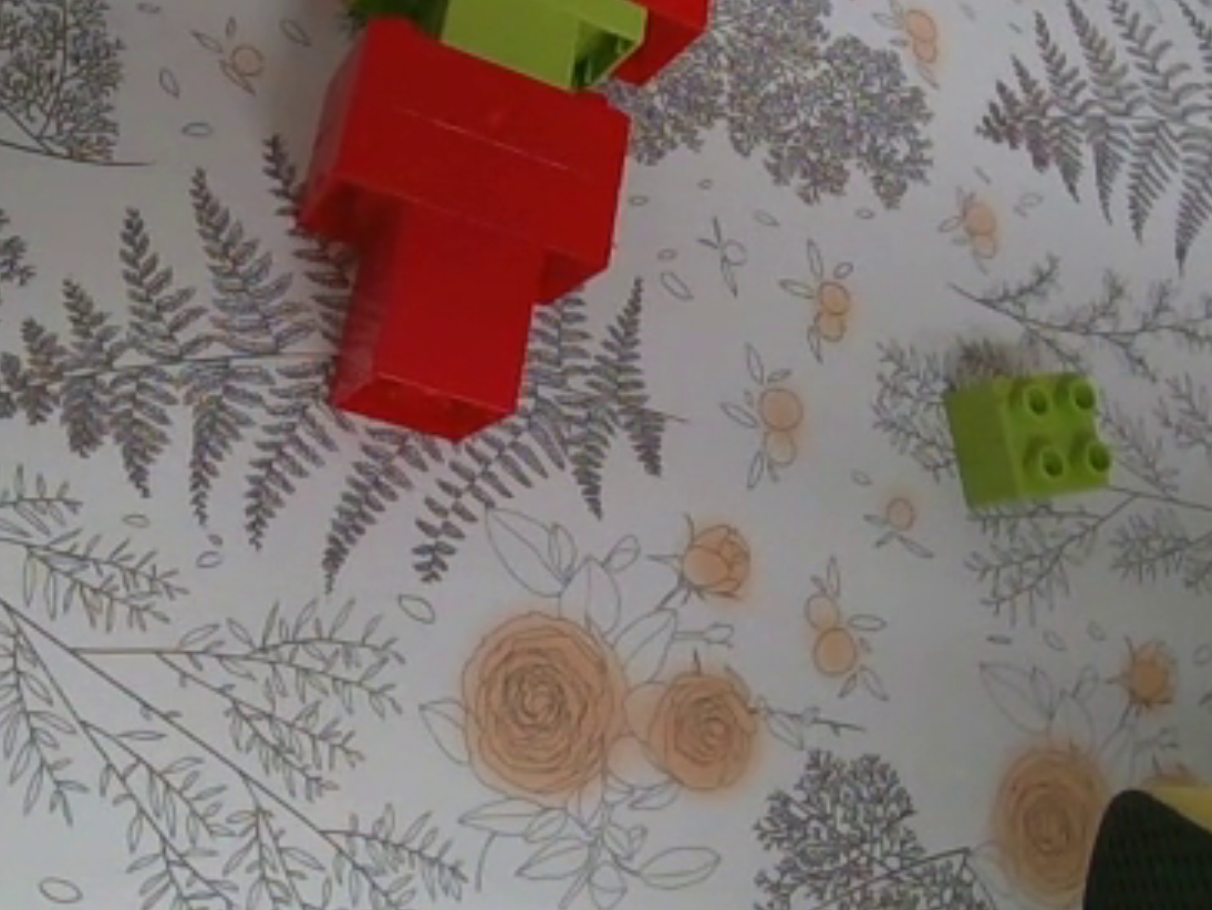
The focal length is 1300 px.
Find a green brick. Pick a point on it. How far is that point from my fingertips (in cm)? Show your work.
Where the fingertips would meet: pixel (457, 854), depth ≈ 9.4 cm
Green brick: pixel (1024, 430), depth ≈ 33.2 cm
Forward = object depth − fingertip depth = 33.2 − 9.4 = 23.8 cm
Right of the fingertips ≈ 15.0 cm
Down from the fingertips ≈ -2.2 cm
Total distance = √(forward² + right² + down²) = √(23.8² + 15.0² + (-2.2)²) = 28.2 cm
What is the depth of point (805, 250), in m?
0.344
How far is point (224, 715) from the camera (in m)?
0.262
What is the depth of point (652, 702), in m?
0.297
